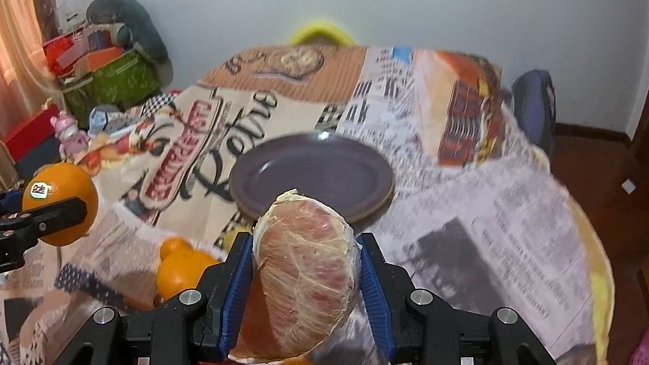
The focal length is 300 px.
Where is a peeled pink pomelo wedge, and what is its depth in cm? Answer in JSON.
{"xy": [302, 279], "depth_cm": 10.0}
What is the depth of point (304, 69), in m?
0.603
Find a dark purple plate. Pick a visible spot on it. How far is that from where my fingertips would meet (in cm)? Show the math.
Where the fingertips would meet: at (305, 251), depth ~ 12.9 cm
Dark purple plate: at (311, 176), depth ~ 36.2 cm
Ahead = object depth - fingertip depth = 36.2 - 12.9 = 23.3 cm
Right of the fingertips ~ 1.0 cm
Down from the fingertips ~ -2.8 cm
Total distance = sqrt(ahead**2 + right**2 + down**2) = sqrt(23.3**2 + 1.0**2 + (-2.8)**2) = 23.5 cm
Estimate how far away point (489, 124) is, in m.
0.403
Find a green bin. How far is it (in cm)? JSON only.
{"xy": [111, 83], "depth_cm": 123.6}
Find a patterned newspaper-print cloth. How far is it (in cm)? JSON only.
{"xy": [502, 212], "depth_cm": 27.3}
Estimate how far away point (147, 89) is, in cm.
150.5
